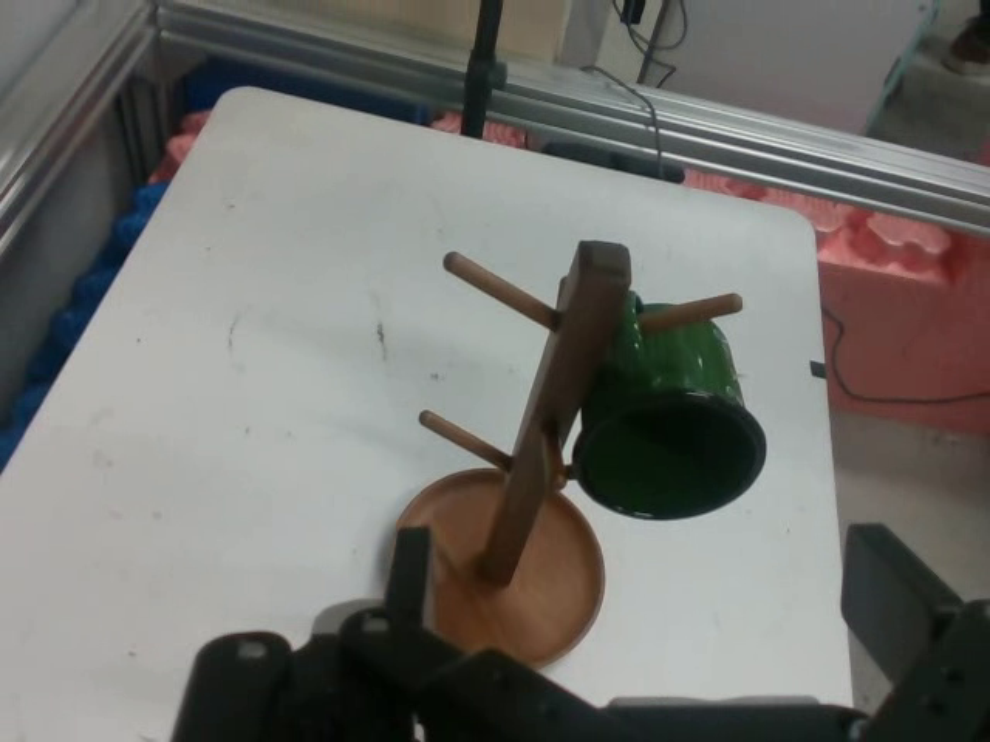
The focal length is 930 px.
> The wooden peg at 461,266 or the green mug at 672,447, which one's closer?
the wooden peg
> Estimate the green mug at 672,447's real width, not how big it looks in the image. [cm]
approx. 8.7 centimetres
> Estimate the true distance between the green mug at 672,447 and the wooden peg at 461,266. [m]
approx. 0.163 metres
